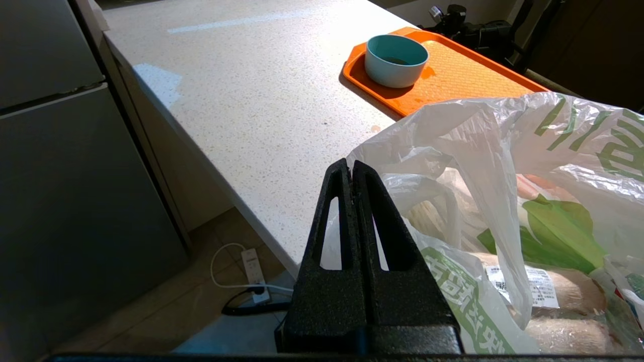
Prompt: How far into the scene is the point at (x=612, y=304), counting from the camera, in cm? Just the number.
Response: 26.6

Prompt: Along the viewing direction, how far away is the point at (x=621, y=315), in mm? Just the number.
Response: 260

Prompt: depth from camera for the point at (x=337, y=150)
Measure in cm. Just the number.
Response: 38.2

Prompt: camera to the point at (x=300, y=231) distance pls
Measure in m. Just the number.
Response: 0.308

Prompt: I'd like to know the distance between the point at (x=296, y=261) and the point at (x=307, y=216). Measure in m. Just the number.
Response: 0.049

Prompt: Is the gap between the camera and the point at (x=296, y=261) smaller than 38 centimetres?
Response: yes

